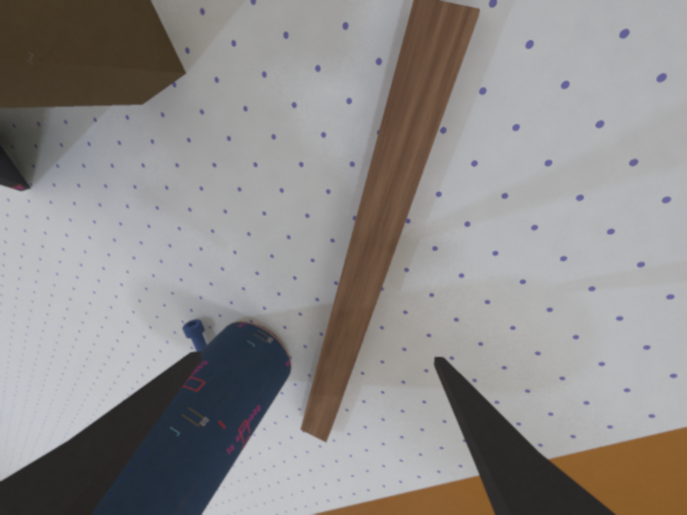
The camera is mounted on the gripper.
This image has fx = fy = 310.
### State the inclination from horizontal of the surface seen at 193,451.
90 degrees

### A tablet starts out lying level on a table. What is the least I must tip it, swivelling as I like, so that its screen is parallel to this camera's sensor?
33 degrees

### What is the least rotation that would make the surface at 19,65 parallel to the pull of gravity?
0 degrees

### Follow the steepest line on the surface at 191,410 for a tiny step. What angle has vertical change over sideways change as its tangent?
90 degrees

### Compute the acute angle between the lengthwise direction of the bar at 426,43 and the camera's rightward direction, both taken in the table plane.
77 degrees

